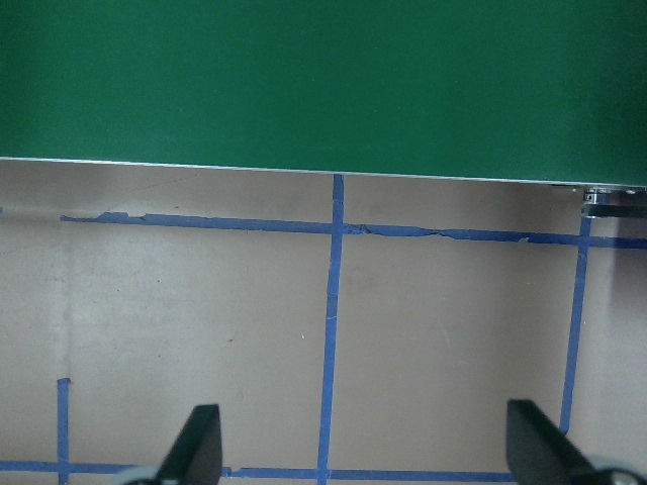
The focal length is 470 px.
<question>What's the z-distance of point (425,421) from the camera?
A) 304 millimeters
B) 205 millimeters
C) 450 millimeters
D) 139 millimeters</question>
<answer>C</answer>
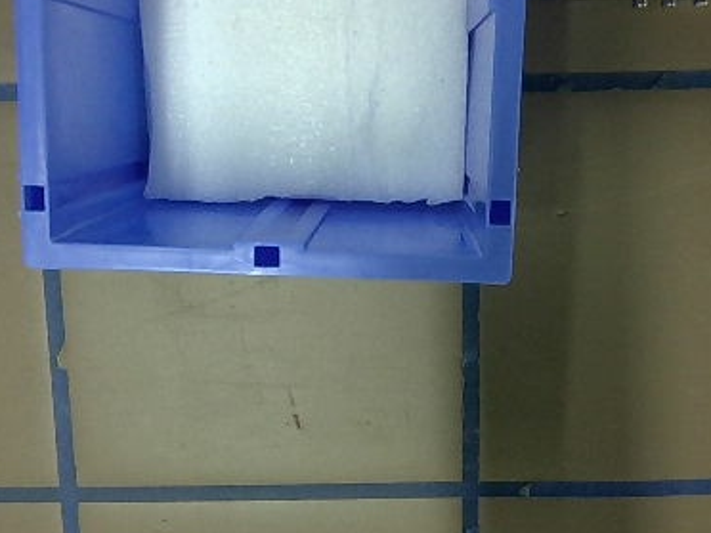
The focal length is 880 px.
<question>What's the z-distance of point (314,321) from the camera?
A) 516 millimeters
B) 1651 millimeters
C) 923 millimeters</question>
<answer>A</answer>
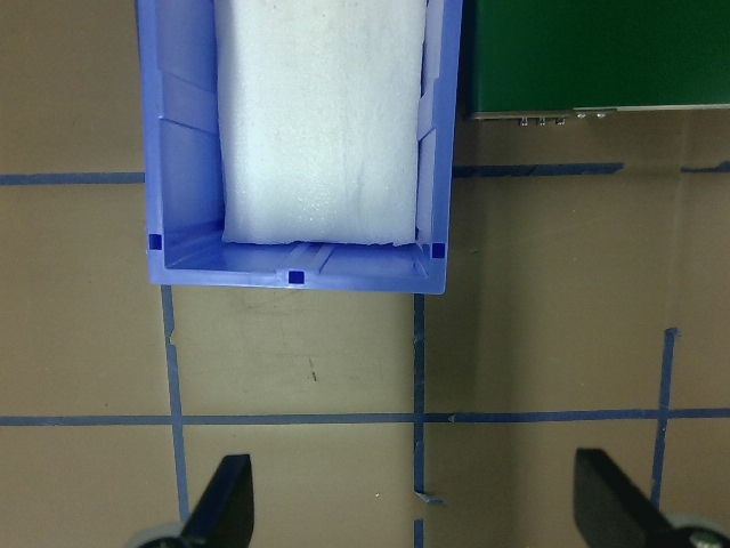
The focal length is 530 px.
<question>What's the z-distance of point (140,276) from the camera?
A) 263 millimeters
B) 502 millimeters
C) 959 millimeters</question>
<answer>B</answer>
